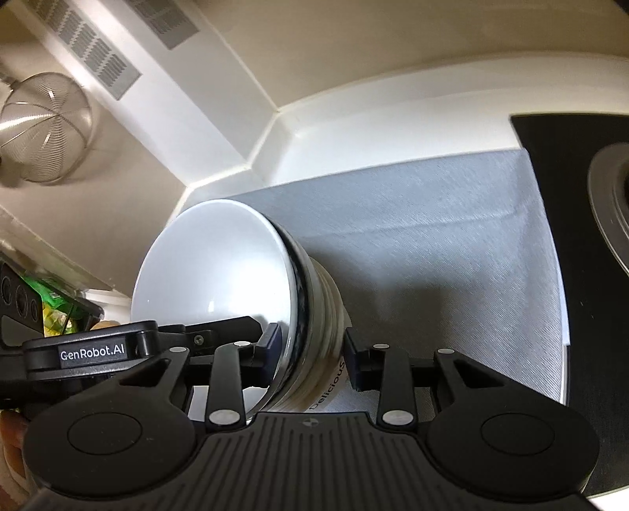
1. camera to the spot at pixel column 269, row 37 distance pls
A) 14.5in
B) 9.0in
A)
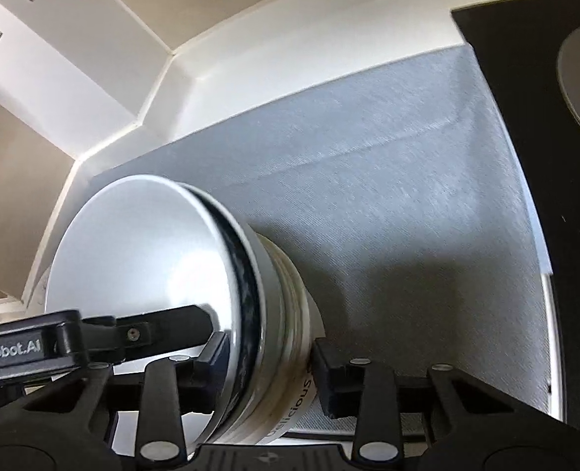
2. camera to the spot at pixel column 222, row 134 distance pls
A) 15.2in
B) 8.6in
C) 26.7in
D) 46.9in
A)
